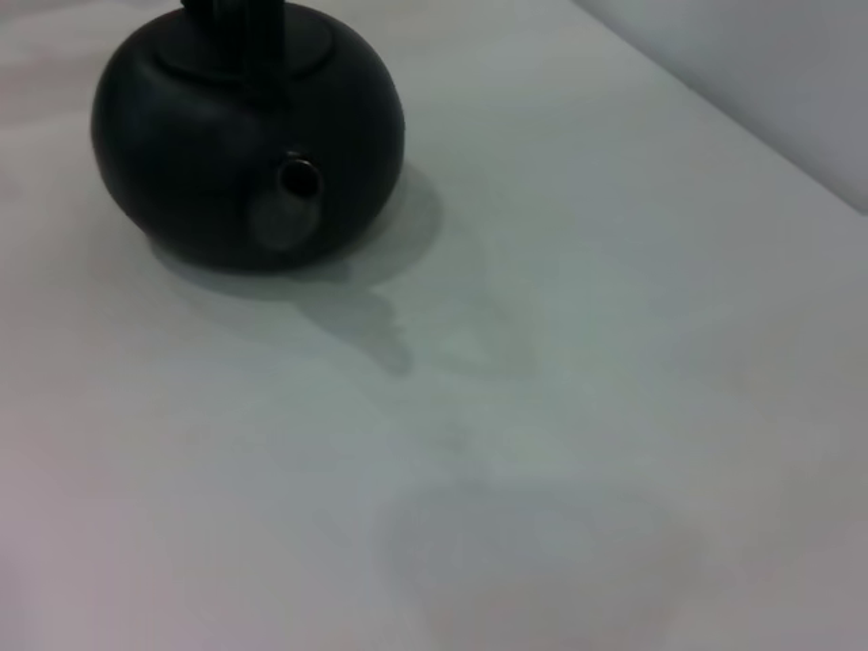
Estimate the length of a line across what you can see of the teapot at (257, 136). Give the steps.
True size ≈ 12.4 cm
Endpoints: (91, 136), (403, 136)
Apparent size = 403 − 91 = 312 px
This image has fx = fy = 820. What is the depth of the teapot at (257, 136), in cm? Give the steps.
Depth = focal length × true size ÷ apparent size = 820 × 12.4 ÷ 312 = 32.6 cm
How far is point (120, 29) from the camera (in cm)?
51.2
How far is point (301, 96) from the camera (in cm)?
30.5
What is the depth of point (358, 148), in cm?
32.3
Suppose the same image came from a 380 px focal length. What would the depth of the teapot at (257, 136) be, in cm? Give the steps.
Depth = focal length × true size ÷ apparent size = 380 × 12.4 ÷ 312 = 15.1 cm
